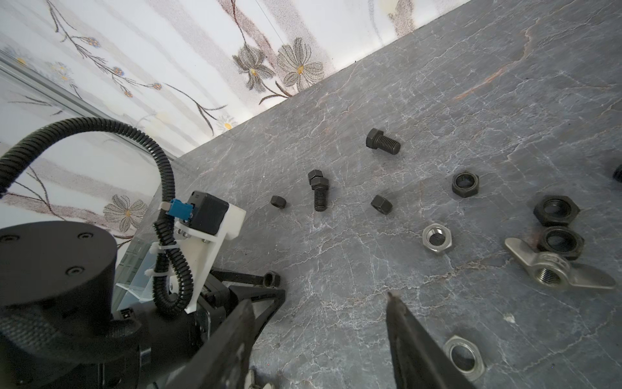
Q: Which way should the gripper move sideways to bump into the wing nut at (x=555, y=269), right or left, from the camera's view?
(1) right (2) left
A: (1)
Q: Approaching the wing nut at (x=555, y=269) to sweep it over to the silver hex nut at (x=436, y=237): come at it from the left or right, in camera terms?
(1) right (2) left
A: (1)
